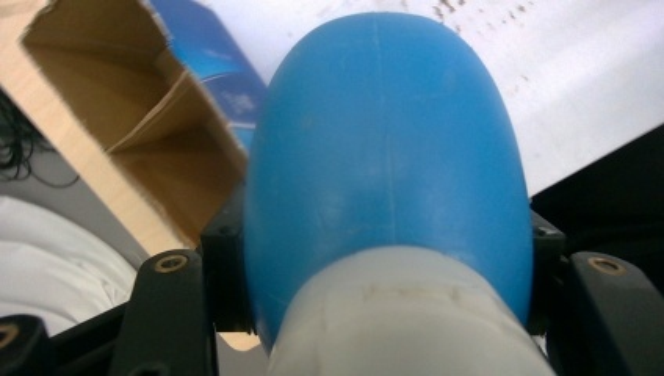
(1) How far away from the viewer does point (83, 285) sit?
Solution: ~123.5 cm
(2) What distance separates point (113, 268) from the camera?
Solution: ~123.5 cm
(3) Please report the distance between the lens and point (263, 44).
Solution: ~38.4 cm
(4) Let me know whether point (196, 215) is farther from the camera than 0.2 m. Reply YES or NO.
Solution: YES
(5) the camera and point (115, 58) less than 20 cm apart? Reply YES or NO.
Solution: NO
